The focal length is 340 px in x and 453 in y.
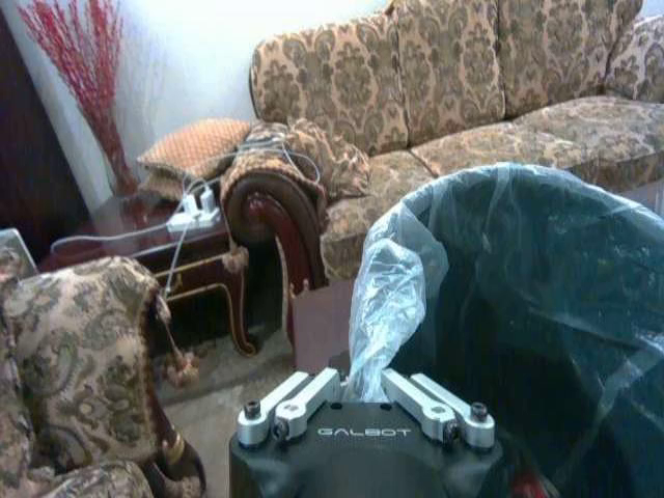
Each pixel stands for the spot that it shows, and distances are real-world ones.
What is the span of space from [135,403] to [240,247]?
0.592 m

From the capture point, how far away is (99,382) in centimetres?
71.0

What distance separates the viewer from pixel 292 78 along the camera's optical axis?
1.633 metres

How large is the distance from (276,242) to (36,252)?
128.8 centimetres

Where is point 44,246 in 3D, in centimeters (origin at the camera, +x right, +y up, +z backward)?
(-145.7, 1.4, -166.9)

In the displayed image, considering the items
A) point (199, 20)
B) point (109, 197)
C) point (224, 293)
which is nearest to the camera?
point (224, 293)

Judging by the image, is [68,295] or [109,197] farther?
[109,197]

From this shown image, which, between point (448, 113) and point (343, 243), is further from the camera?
point (448, 113)

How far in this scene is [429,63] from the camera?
66.81 inches

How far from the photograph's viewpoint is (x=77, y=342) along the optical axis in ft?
2.325

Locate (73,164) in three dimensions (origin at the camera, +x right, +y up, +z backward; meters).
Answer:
(-1.507, 0.369, -1.918)

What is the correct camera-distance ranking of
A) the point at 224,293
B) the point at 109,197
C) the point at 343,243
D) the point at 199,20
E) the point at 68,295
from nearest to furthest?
the point at 68,295 < the point at 343,243 < the point at 224,293 < the point at 199,20 < the point at 109,197

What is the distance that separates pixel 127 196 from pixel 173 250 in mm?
746

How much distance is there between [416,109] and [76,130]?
1867 mm

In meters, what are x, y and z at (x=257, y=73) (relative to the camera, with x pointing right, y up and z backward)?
(-0.379, 0.643, -1.626)

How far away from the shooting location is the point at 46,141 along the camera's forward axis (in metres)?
1.781

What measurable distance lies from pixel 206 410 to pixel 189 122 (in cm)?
122.3

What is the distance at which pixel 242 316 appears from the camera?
1.438m

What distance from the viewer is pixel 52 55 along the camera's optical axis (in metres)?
1.533

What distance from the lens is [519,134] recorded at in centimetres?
153.8

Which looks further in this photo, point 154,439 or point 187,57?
point 187,57

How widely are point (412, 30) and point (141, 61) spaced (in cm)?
143.1

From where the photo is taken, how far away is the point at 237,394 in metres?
1.383
